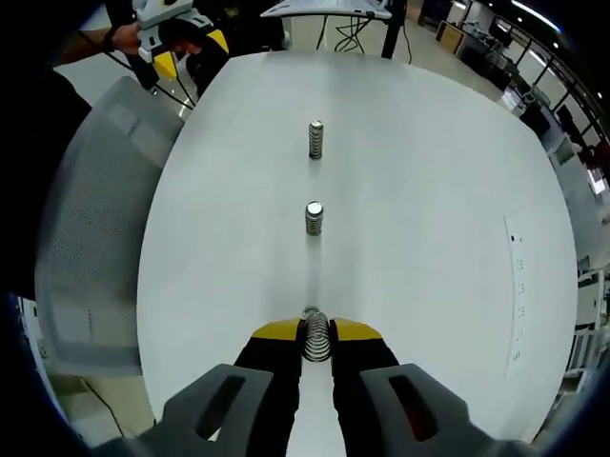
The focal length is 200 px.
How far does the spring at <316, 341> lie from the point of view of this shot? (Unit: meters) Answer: 0.100m
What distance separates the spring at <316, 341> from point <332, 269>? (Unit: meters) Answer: 0.109m
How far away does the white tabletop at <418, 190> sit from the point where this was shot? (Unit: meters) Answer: 0.236m
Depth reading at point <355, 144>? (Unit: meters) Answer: 0.255m
